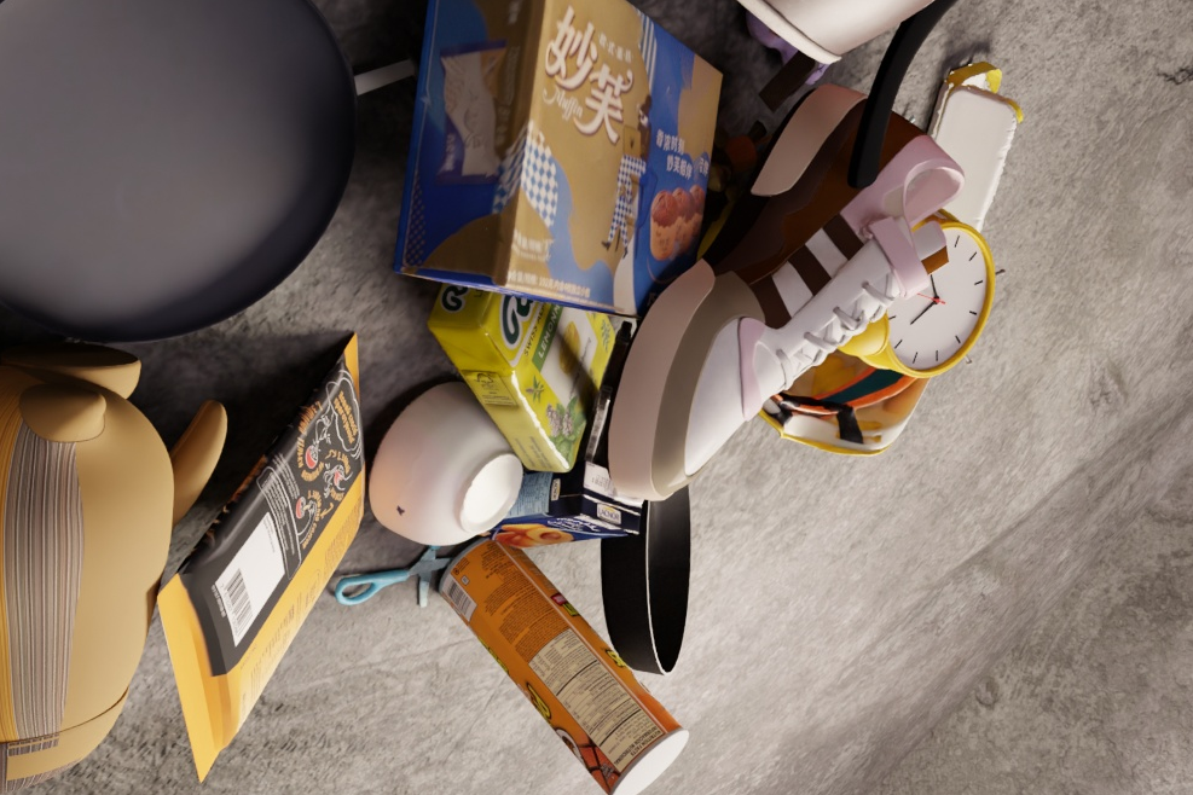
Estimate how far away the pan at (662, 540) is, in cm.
87.5
